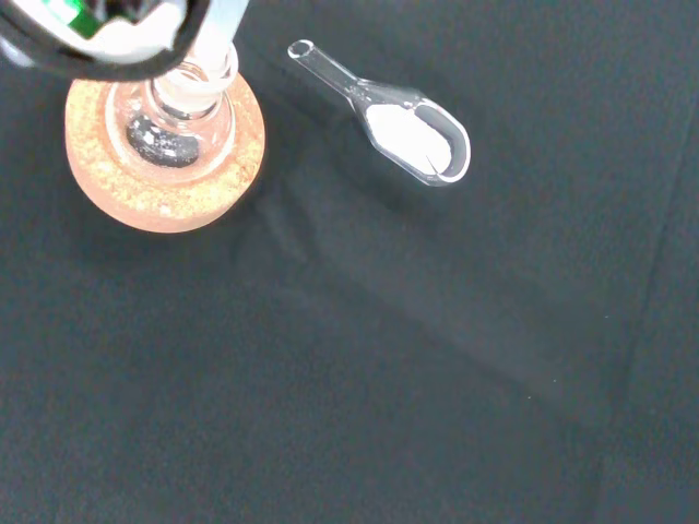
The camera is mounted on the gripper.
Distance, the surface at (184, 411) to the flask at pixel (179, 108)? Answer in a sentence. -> The direct distance between the surface at (184, 411) and the flask at pixel (179, 108) works out to 12.6 cm.
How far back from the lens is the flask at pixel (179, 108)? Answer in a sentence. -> The depth of the flask at pixel (179, 108) is 23.8 cm.
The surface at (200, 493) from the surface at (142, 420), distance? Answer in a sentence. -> From the surface at (200, 493) to the surface at (142, 420) it is 3.9 cm.
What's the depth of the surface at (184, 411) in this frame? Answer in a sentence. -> Relative to the camera, the surface at (184, 411) sits at a depth of 28.3 cm.
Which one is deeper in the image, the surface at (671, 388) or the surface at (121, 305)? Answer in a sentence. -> Of the surface at (121, 305) and the surface at (671, 388), the more remote from the camera is the surface at (671, 388).
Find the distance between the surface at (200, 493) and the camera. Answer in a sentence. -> The range from the camera to the surface at (200, 493) is 28.0 cm.
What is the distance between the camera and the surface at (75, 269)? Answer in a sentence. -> The surface at (75, 269) is at a depth of 27.6 cm.
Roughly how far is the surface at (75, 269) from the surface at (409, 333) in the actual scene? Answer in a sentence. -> The distance of the surface at (75, 269) from the surface at (409, 333) is about 15.6 cm.
